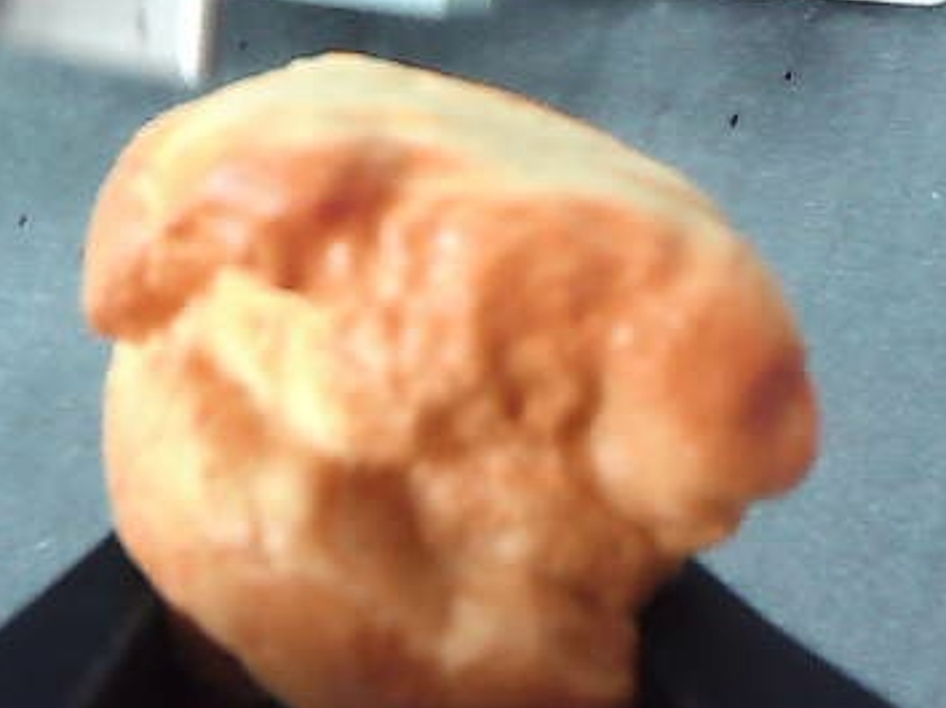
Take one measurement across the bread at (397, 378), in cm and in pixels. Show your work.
True size: about 4.8 cm
Edges: (111, 173), (666, 572)
Size in pixels = sqrt((666 - 111)^2 + (572 - 173)^2) = 684 px
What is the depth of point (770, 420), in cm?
7.8
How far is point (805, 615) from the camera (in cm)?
31.3
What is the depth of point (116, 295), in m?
0.08
